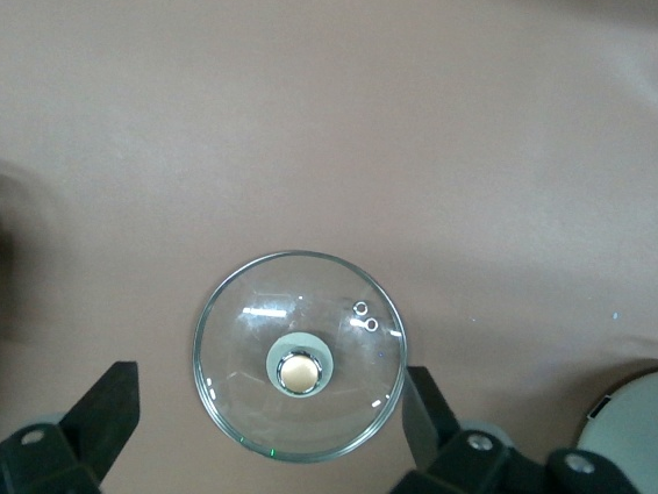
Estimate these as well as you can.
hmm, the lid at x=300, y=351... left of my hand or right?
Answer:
Right.
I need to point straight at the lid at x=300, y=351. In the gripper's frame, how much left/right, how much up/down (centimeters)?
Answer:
1.0 centimeters right / 9.8 centimeters down.
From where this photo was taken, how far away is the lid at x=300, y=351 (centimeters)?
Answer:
46.0 centimeters.
